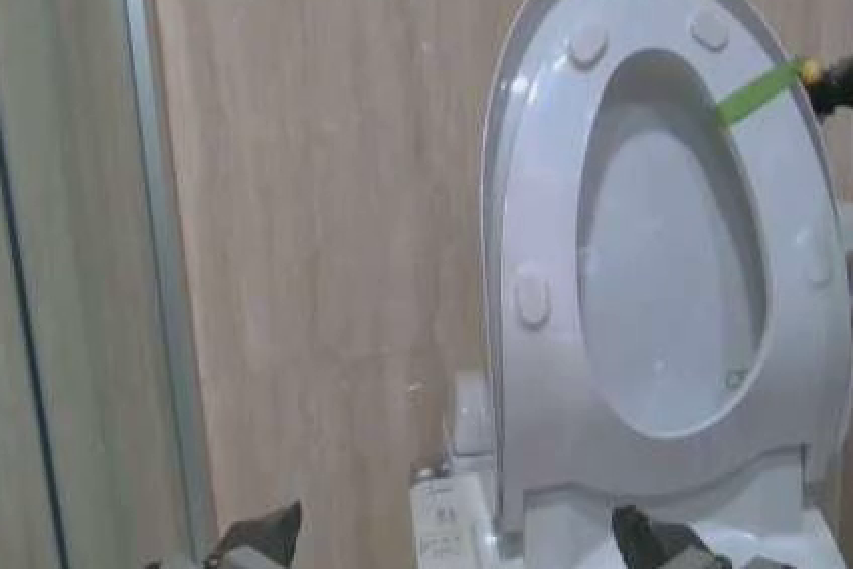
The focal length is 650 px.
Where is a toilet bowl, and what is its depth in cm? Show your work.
Location: (664, 376)
Edges: (448, 446), (851, 348)
Span in pixels = √((851 − 448)² + (446 − 348)²) = 415 px
True span ≈ 47.1 cm
Depth = focal length × true span ÷ span in pixels = 650 × 47.1 ÷ 415 = 73.8 cm
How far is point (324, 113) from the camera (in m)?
0.975
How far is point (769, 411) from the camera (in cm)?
70.4
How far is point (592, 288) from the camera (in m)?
0.740
